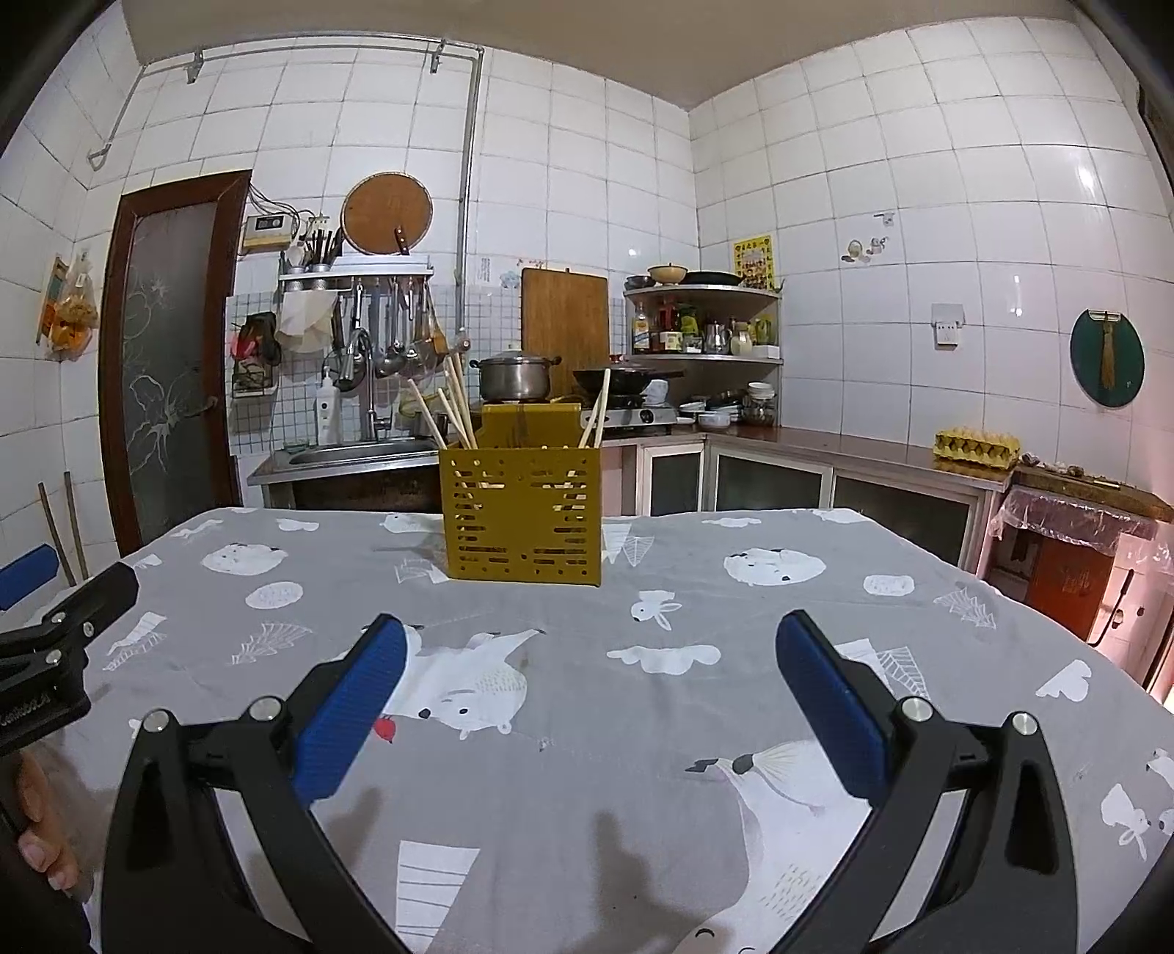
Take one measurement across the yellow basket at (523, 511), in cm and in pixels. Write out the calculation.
Physical size ≈ 14.9 cm
Opposite edges: (444, 516), (601, 516)
Size in pixels = 601 - 444 = 157 px
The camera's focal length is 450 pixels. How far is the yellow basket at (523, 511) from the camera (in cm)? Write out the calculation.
Distance from the camera = focal length * physical size / size in pixels = 450 * 14.9 / 157 = 42.7 cm
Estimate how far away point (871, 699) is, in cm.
6.6
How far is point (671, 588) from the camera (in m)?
0.40
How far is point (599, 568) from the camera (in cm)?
41.9
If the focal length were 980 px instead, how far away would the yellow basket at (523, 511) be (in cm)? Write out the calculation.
Distance from the camera = focal length * physical size / size in pixels = 980 * 14.9 / 157 = 93.0 cm
